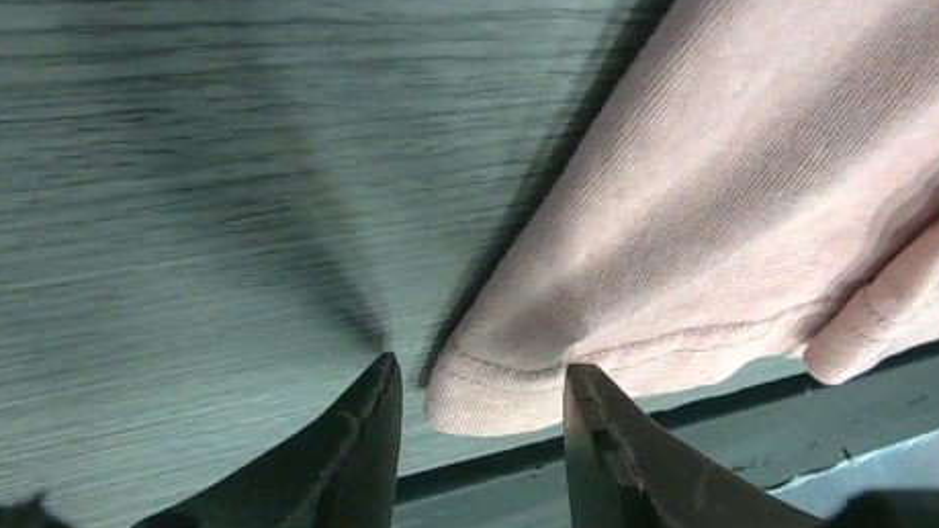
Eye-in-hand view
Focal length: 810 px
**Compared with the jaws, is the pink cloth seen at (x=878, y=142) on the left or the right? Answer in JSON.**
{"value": "right"}

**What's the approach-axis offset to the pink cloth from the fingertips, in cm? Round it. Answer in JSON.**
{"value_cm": 2}

